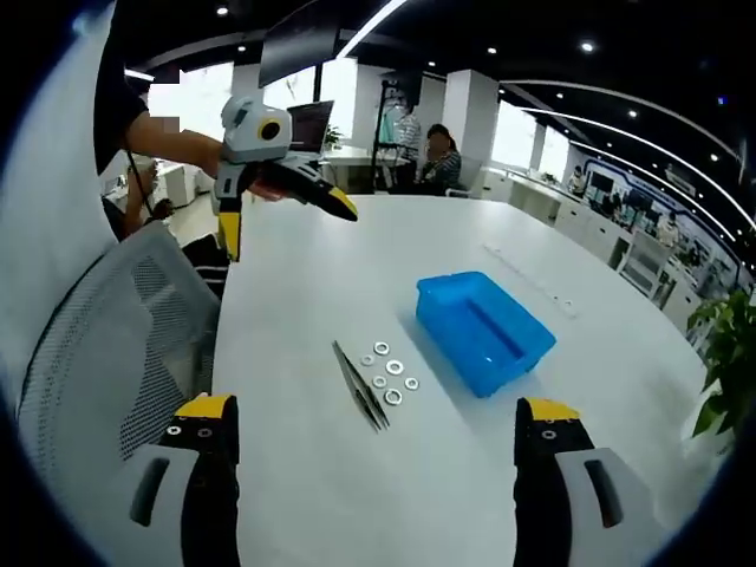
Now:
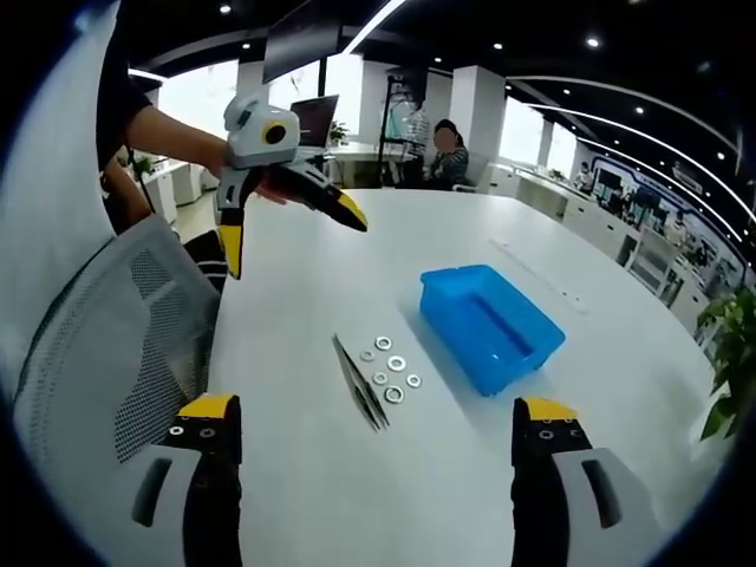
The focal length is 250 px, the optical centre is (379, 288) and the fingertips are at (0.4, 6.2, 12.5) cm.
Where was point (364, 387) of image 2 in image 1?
[364, 390]
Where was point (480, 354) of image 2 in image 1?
[474, 358]
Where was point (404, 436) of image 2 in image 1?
[402, 436]
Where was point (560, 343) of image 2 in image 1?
[551, 346]
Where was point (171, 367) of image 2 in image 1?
[171, 371]
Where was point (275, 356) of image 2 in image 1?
[276, 361]
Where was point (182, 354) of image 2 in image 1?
[181, 357]
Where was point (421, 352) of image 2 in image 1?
[418, 356]
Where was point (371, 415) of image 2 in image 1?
[372, 416]
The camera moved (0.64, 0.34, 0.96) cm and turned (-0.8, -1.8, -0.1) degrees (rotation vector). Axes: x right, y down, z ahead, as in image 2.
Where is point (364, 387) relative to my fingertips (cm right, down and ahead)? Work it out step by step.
Match in image 1: (364, 390)
Lens distortion: small
Without the rotation = (364, 390) rotated by (0.8, 1.8, 0.1) degrees = (372, 386)
Parallax in x = 372 - 364 = 8 px, too small to triangulate
Depth: about 23.0 cm
Right of the camera: about -1.5 cm
Down from the camera: about 9.6 cm
Offset = (right, down, depth) - fingertips = (-1.5, 9.6, 23.0) - (0.4, 6.2, 12.5) = (-1.9, 3.4, 10.5) cm
If I closed now, would that point be between the fingertips? no
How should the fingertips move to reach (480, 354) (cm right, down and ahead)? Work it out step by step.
Match in image 1: (474, 358)
Lens distortion: small
Without the rotation = (474, 358) rotated by (0.8, 1.8, 0.1) degrees = (483, 355)
Parallax in x = 483 - 480 = 3 px, too small to triangulate
Depth: about 22.6 cm
Right of the camera: about 9.9 cm
Down from the camera: about 6.5 cm
Offset = (right, down, depth) - fingertips = (9.9, 6.5, 22.6) - (0.4, 6.2, 12.5) = (9.5, 0.3, 10.1) cm
If I closed now, would that point be between the fingertips? no
